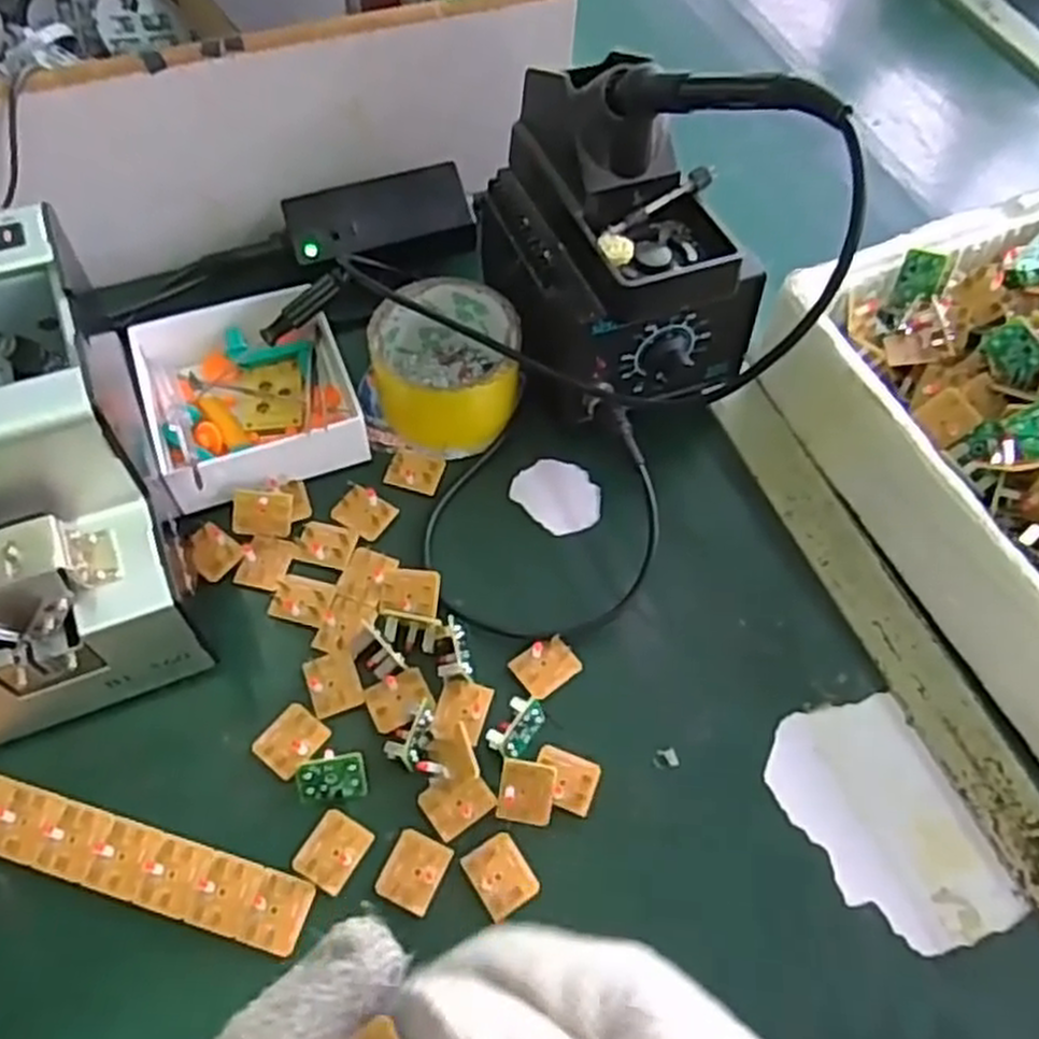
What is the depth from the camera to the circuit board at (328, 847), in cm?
37.4
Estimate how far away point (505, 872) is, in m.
0.367
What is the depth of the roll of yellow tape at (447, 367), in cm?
48.9
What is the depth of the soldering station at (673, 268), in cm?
47.4
